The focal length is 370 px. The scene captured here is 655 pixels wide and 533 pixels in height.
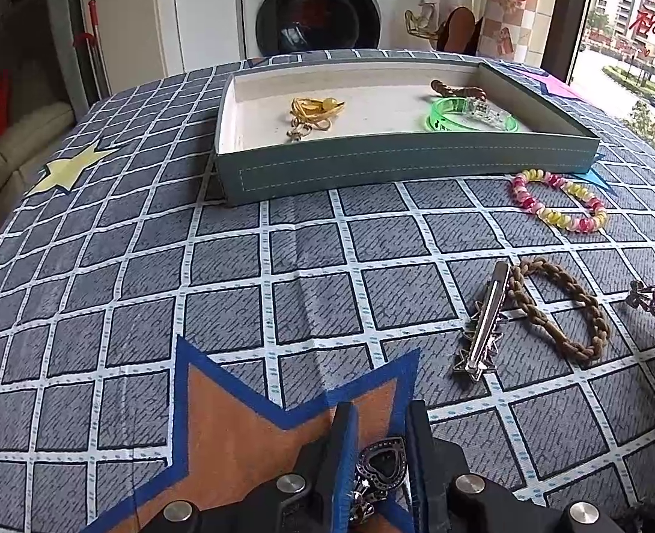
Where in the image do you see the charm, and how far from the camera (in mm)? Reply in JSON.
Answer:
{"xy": [644, 295], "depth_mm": 150}

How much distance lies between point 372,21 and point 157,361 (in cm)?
135.1

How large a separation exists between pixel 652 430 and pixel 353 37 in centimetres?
142.0

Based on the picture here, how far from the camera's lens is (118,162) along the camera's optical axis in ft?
0.991

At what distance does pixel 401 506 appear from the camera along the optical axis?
10.3cm

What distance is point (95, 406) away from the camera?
0.135 metres

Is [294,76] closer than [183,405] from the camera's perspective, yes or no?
No

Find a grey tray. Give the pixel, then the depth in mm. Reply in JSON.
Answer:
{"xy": [408, 165], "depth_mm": 229}

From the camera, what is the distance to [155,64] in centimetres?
100.9

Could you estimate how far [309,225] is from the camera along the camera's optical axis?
20.5cm

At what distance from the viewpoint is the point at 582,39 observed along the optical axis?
0.909 m

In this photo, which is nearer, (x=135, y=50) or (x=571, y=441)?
(x=571, y=441)

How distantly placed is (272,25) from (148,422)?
149.0 cm

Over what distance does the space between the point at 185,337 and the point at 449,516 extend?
0.437ft

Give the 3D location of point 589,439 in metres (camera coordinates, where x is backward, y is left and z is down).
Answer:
(-0.109, -0.104, 0.067)

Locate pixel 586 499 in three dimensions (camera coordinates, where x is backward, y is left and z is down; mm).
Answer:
(-92, -95, 85)

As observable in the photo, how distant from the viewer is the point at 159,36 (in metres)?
0.951

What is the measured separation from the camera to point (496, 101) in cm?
35.8

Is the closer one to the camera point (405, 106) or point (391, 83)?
point (405, 106)
